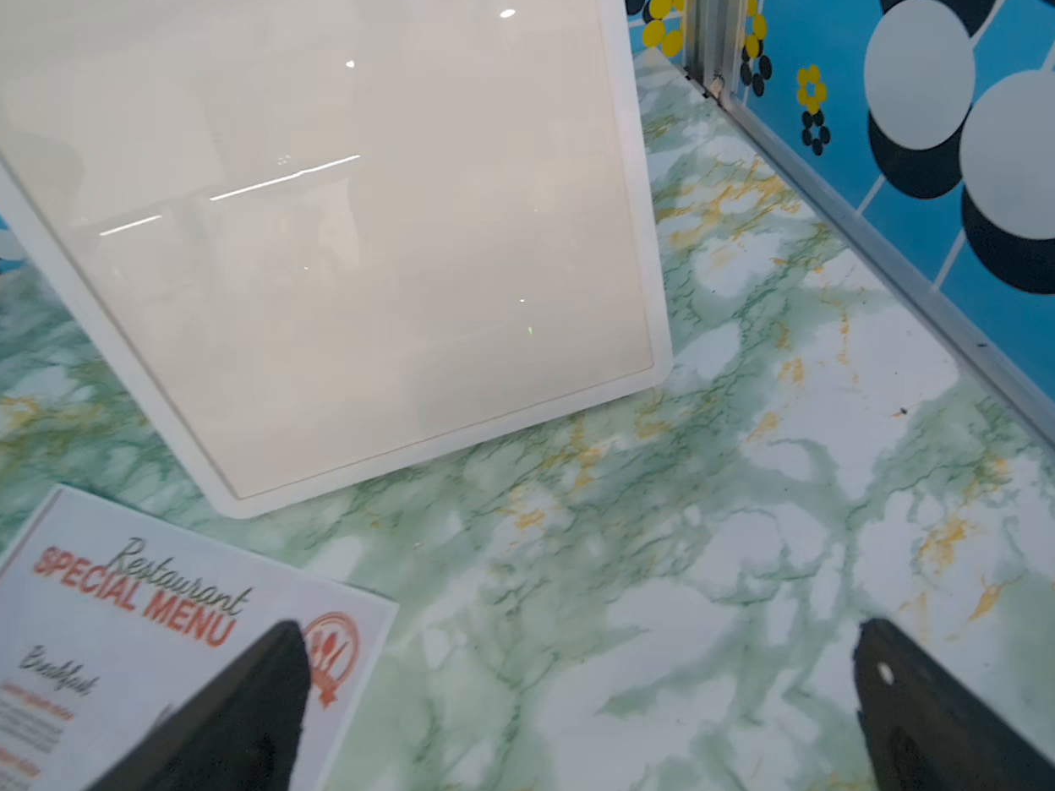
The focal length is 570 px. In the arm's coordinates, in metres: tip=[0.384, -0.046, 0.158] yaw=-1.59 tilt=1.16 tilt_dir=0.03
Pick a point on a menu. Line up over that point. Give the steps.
Menu: at (114, 609)
Where the gripper would land: (608, 749)
Error right in the picture ≈ -0.219 m
Error up in the picture ≈ 0.047 m
Picture right, in the arm's axes = (cos(yaw), sin(yaw)) = (cos(-1.59), sin(-1.59)) = (-0.019, -1.000)
Picture up, in the arm's axes = (-sin(yaw), cos(yaw)) = (1.000, -0.019)
Move = error right × picture right + error up × picture up = -0.219 × (-0.019, -1.000) + 0.047 × (1.000, -0.019) = (0.051, 0.218) m
Goal = tip + move = (0.384, -0.046) + (0.051, 0.218) = (0.435, 0.172) m
Length of the move = √(0.051² + 0.218²) = 0.224 m
Lined up already (within 0.02 m)? 0.224 ≥ 0.02, so no
